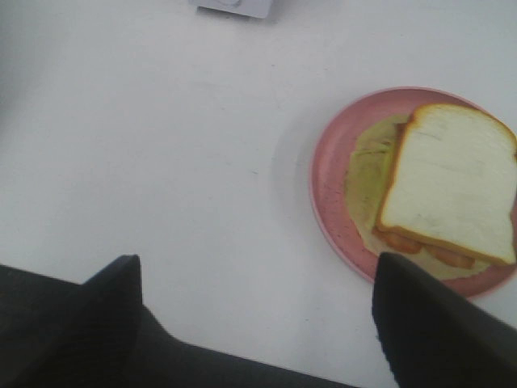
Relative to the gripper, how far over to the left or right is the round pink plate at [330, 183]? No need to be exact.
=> Right: 8 centimeters.
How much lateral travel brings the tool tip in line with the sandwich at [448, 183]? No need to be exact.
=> Right: 17 centimeters.
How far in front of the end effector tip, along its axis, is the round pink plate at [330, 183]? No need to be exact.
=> 27 centimeters.
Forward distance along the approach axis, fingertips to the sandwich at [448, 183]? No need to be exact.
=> 22 centimeters.
